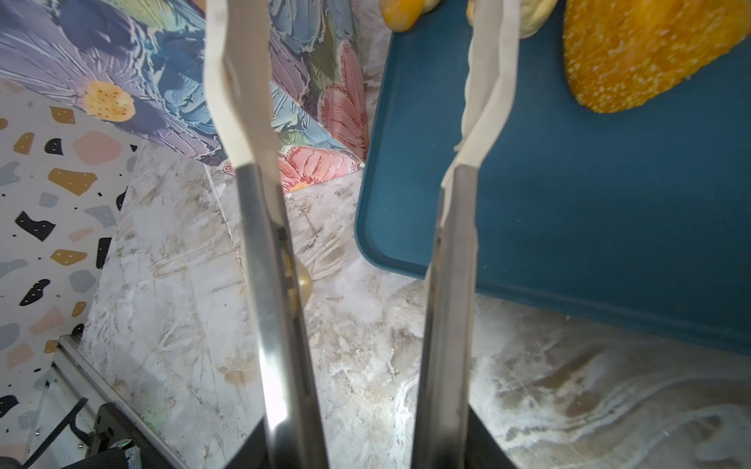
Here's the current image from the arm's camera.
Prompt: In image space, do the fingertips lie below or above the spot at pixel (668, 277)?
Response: below

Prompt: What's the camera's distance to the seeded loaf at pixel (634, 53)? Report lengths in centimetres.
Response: 13.9

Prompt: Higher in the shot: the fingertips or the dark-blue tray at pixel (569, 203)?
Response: the dark-blue tray at pixel (569, 203)

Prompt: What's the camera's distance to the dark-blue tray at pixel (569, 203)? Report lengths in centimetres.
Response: 16.6

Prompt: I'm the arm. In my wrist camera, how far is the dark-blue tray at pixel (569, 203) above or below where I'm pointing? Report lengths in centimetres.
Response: up: 2.8

